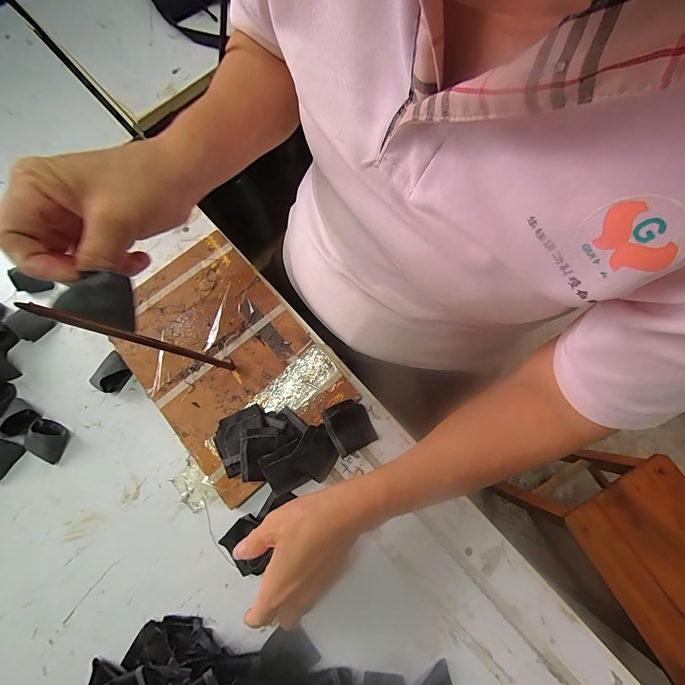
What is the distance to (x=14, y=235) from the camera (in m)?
0.174

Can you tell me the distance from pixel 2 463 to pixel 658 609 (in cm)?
100.1

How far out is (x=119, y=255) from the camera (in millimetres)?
197

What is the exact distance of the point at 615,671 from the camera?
306 millimetres

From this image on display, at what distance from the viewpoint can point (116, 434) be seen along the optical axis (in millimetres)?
366

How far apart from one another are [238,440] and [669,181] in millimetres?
355

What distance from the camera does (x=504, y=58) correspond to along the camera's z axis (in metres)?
0.147

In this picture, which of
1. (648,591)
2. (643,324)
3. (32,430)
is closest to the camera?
(643,324)

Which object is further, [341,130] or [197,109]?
[197,109]

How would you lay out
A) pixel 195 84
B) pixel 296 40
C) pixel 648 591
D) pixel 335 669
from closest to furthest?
1. pixel 296 40
2. pixel 335 669
3. pixel 195 84
4. pixel 648 591

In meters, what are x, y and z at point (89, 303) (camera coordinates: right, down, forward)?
(-0.145, -0.022, 0.185)

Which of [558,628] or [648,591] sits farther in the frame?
[648,591]

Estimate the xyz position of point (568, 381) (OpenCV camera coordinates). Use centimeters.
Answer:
(15.4, 2.7, 22.0)

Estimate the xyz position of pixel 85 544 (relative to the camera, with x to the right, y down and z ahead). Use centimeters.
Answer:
(-27.0, 21.2, 33.8)

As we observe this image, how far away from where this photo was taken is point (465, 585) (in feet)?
1.053

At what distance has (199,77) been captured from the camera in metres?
0.475

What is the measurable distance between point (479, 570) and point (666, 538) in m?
0.542

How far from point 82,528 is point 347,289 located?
0.376 metres

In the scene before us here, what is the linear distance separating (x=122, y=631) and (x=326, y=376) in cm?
31.9

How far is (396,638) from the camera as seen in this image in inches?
12.39

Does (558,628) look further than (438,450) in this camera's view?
Yes

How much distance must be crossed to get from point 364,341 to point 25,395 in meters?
0.399

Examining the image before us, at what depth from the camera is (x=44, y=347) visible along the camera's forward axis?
392mm
